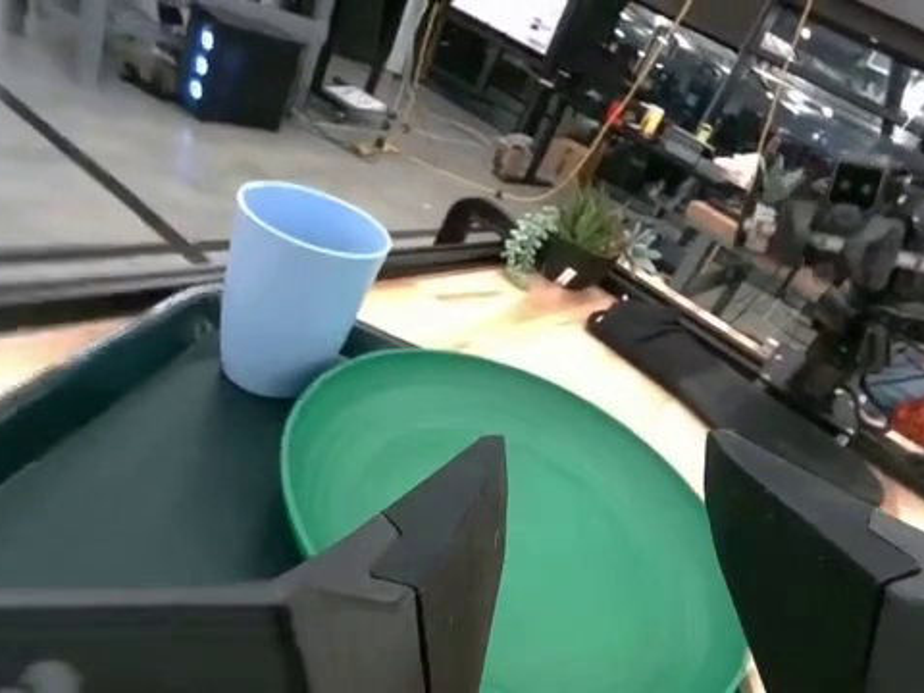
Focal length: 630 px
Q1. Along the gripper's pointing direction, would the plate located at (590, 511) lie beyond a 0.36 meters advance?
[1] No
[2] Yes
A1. 1

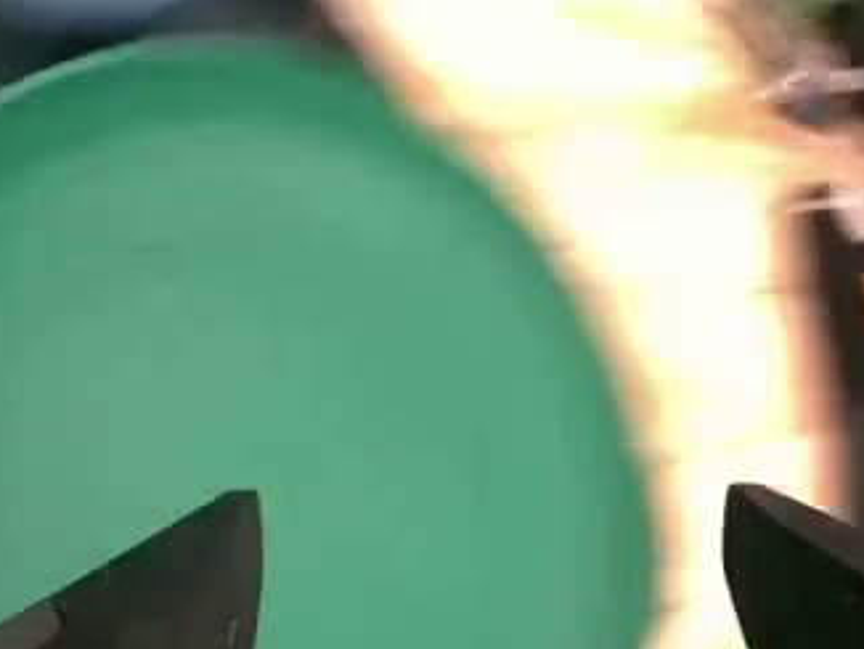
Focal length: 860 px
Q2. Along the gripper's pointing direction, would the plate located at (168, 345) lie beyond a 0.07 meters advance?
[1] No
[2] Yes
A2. 2

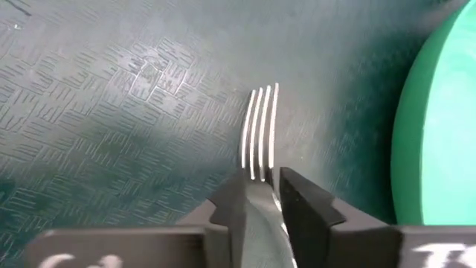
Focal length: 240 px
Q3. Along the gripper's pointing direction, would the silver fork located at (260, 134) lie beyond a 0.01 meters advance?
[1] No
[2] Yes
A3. 2

